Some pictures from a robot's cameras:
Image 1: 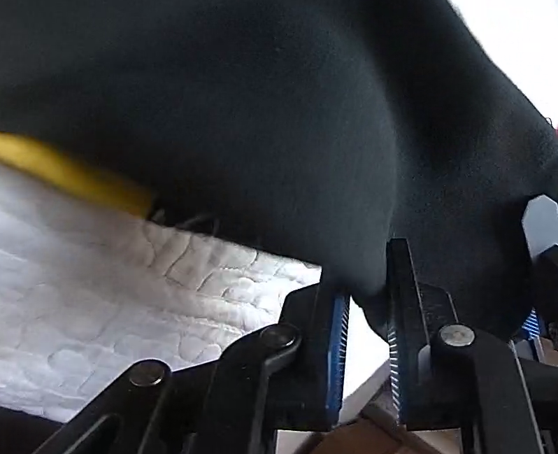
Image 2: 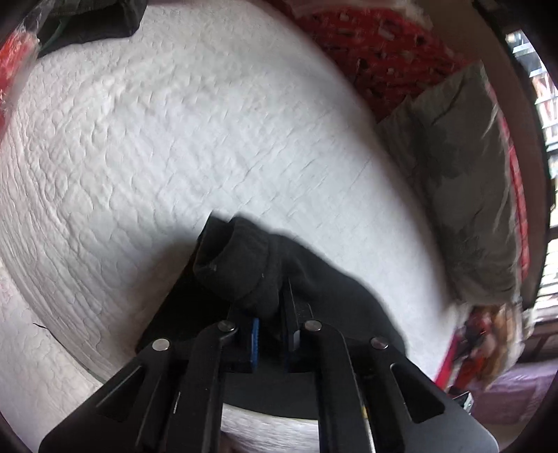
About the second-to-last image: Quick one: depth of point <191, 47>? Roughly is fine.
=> 94 millimetres
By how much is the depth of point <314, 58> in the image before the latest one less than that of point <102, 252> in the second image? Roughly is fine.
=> 23 millimetres
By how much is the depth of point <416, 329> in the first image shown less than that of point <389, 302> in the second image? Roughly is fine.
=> 199 millimetres
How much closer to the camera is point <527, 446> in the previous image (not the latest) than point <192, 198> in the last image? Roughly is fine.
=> 123 millimetres
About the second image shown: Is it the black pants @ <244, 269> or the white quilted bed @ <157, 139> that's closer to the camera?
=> the black pants
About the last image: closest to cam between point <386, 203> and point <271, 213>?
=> point <271, 213>
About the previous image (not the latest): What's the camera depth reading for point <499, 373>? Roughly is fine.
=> 63 millimetres
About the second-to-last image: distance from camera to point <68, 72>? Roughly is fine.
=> 82 millimetres
